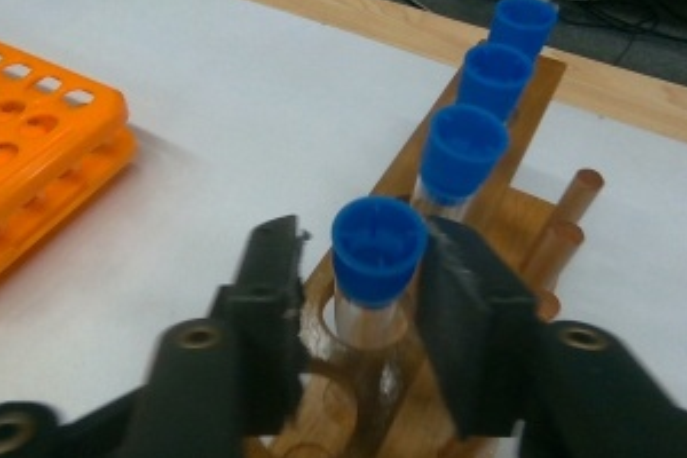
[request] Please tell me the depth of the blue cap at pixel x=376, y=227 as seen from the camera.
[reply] Around 82 millimeters
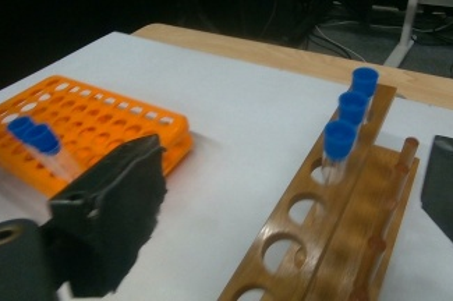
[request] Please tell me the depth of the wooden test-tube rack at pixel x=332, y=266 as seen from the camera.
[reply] Around 214 millimeters
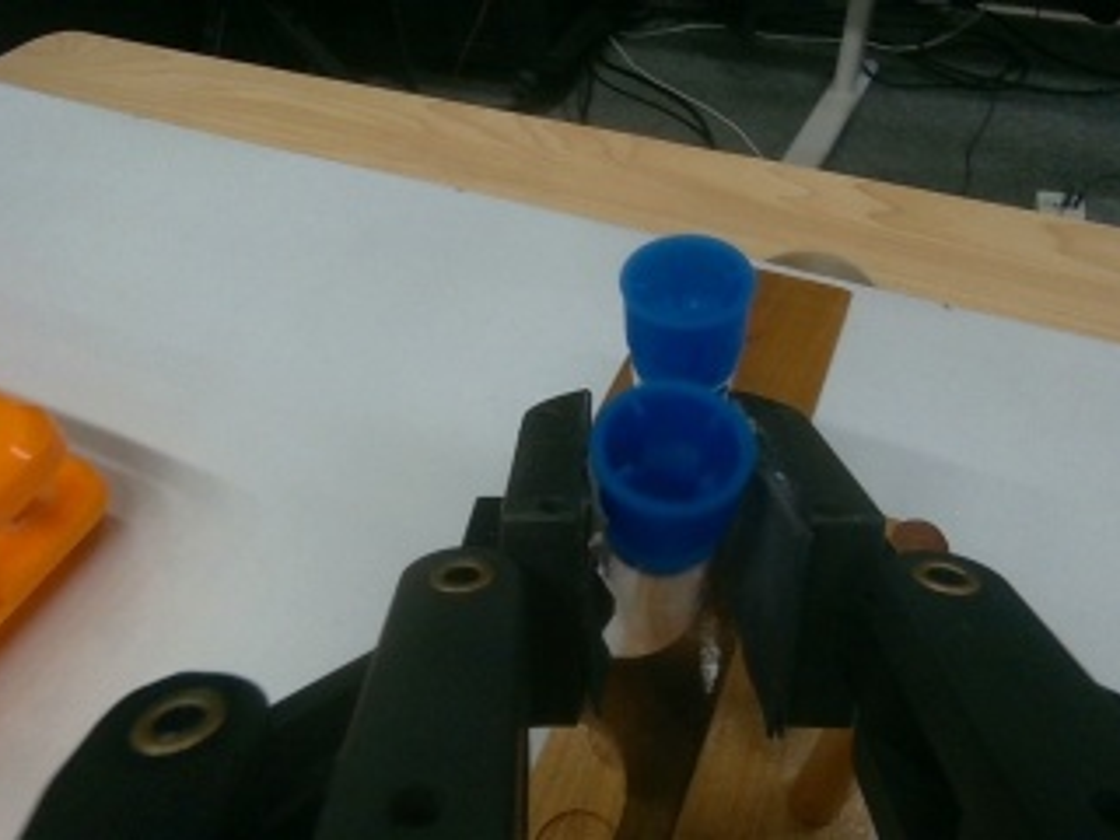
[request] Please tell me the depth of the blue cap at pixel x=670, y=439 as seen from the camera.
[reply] Around 81 millimeters
